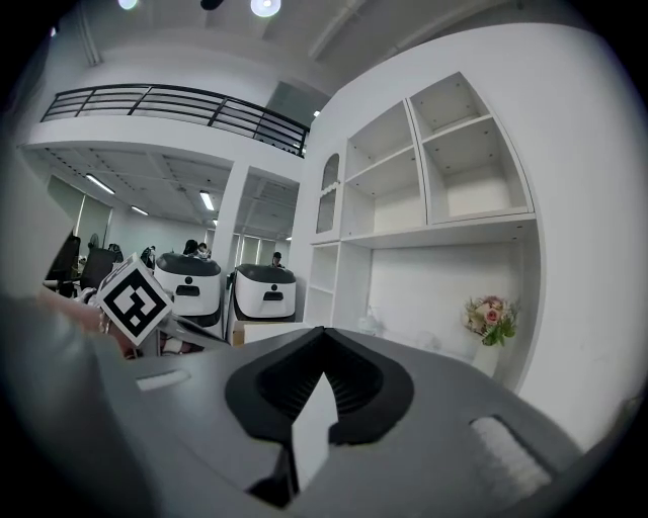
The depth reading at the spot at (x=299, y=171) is 2064 millimeters.
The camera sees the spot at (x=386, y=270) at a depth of 750 millimeters.
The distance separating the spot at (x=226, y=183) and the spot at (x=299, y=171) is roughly 1530 millimeters.
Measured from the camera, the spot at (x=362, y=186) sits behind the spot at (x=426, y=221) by 364 millimeters.
